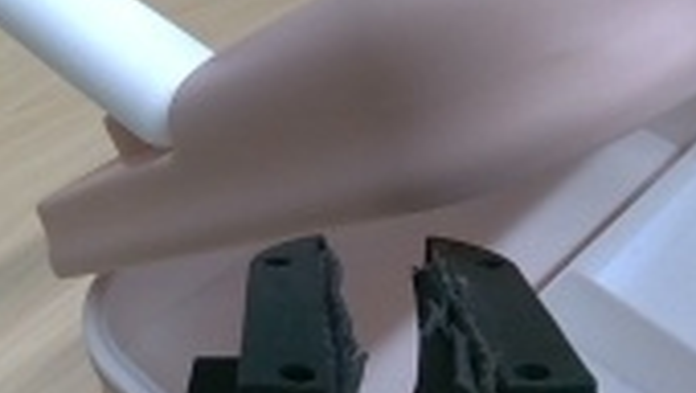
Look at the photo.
> What's the z-distance of point (526,370) from the camera?
About 3 in.
> What's the z-distance of point (34,67) from the camera?
About 19 in.
> What's the z-distance of point (292,190) from the camera?
About 5 in.
> What's the z-distance of point (489,276) from the camera?
About 4 in.
> What's the z-distance of point (227,227) from the camera?
About 6 in.
> What's the z-distance of point (116,358) from the camera?
About 8 in.
